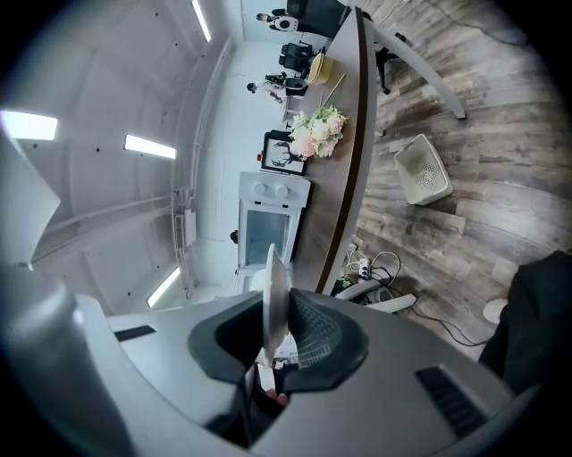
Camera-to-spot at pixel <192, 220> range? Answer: ~3.40 metres
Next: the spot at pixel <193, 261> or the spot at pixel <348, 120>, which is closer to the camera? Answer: the spot at pixel <348, 120>
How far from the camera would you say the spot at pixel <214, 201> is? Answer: ~3.51 metres
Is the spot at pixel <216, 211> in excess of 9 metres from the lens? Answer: no
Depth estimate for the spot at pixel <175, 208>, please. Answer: ~2.82 metres
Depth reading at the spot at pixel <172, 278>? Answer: ~2.64 metres
